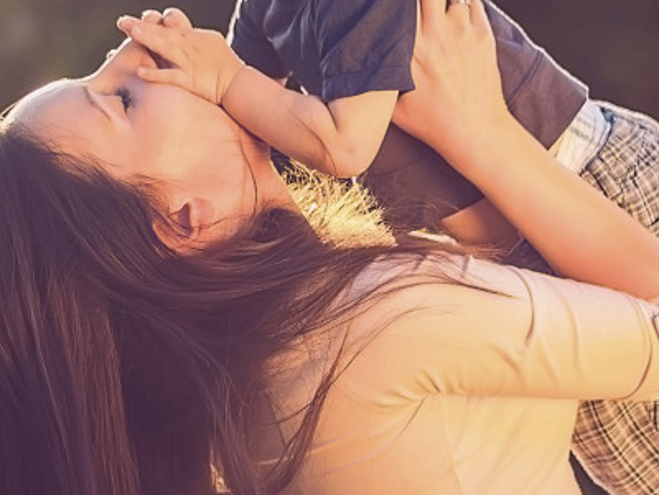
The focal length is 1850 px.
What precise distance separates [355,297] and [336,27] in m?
0.57

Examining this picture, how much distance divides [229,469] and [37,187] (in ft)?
1.26

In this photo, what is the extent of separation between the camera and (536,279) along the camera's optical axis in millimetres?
2080

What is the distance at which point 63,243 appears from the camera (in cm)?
208

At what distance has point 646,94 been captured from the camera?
909 centimetres

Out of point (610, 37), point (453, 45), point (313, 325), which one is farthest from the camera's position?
point (610, 37)

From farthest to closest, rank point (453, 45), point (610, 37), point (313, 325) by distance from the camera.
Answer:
point (610, 37) > point (453, 45) > point (313, 325)

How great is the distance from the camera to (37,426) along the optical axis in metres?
2.12

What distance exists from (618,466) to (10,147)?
1.01 meters

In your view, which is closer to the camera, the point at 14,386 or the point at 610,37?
the point at 14,386

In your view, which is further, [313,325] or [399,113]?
[399,113]

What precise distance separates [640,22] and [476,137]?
6.82 meters

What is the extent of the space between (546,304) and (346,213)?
46cm

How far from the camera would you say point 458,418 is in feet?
6.69

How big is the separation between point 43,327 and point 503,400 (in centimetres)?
52

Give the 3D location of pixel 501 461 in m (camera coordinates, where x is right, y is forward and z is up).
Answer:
(0.19, 2.07, -0.24)

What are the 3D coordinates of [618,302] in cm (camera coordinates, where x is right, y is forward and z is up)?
(33, 213, -6)

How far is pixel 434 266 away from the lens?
2.07m

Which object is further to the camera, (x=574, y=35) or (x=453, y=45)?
(x=574, y=35)

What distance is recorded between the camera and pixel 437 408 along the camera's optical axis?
2.03 m

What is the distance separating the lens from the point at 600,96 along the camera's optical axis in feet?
29.0

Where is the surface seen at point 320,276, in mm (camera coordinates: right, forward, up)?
(-10, 2096, -32)

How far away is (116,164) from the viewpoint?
7.04 feet
